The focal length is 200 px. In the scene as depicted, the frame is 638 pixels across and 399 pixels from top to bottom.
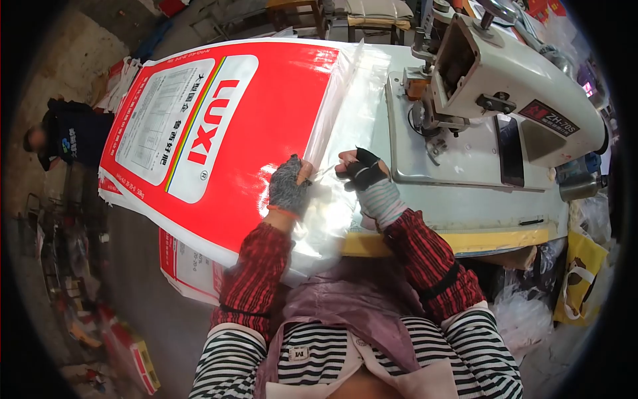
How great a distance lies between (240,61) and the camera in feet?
1.433

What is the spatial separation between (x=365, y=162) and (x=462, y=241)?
0.900ft

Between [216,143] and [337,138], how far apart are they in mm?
271

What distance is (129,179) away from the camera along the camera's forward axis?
0.463 meters

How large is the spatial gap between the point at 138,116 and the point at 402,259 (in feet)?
3.107

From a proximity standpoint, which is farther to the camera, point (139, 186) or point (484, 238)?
point (139, 186)

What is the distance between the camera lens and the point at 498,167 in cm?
29.5

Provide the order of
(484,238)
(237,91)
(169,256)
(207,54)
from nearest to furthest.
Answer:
(484,238)
(237,91)
(207,54)
(169,256)

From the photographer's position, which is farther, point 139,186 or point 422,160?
point 139,186

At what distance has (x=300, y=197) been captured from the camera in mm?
344

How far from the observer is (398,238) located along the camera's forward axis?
0.949ft

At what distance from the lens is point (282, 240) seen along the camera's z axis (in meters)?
0.338

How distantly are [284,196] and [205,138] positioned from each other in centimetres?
26.8

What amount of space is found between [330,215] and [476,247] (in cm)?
34.0

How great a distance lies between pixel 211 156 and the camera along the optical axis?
1.362 ft

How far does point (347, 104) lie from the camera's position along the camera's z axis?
41.1cm

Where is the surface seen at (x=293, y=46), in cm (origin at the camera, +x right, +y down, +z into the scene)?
(-5.5, -38.5, 43.4)

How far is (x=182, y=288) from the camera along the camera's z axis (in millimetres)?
912

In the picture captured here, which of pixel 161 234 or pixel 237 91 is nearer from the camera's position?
pixel 237 91

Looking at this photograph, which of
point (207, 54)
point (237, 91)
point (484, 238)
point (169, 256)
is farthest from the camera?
point (169, 256)

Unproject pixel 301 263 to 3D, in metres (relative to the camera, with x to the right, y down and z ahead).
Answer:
(-0.025, 0.141, 0.394)

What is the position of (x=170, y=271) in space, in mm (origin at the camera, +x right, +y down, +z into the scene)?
(-869, 476, 936)

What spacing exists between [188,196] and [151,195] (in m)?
0.153
